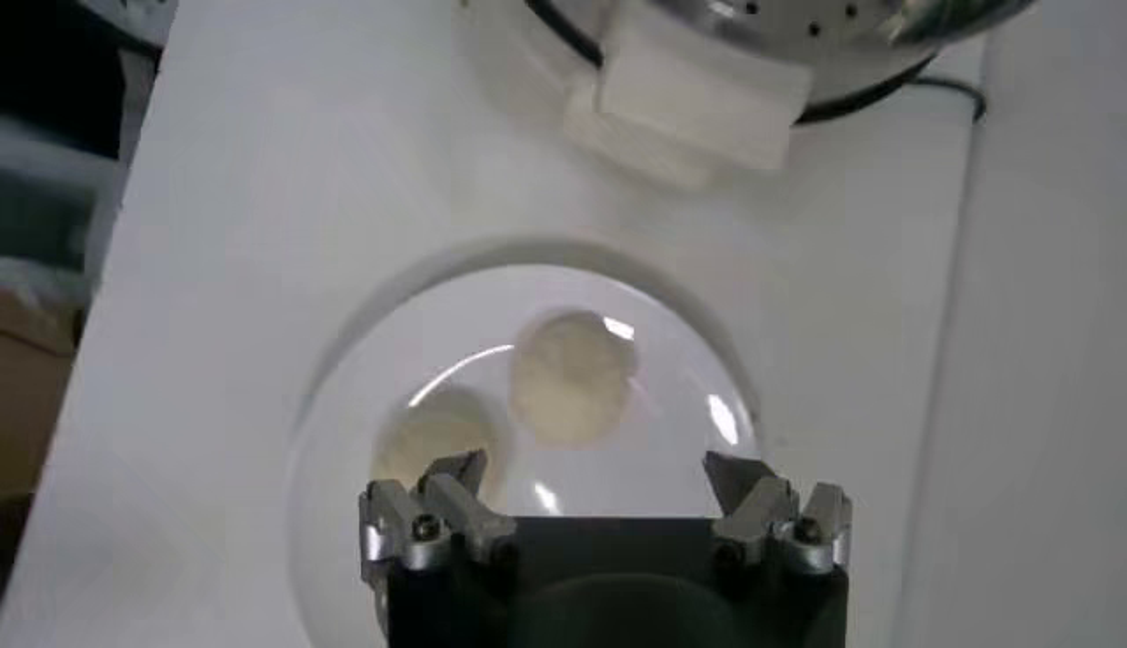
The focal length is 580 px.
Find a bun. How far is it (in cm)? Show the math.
Position in the image: (571, 374)
Opposite edges: (574, 312), (574, 444)
Size in pixels = 444 - 312 = 132 px
Real size ≈ 9.1 cm
Depth = focal length × real size / size in pixels = 580 × 9.1 / 132 = 40.0 cm
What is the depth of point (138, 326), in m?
0.353
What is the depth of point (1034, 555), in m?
0.377
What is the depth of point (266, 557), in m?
0.363
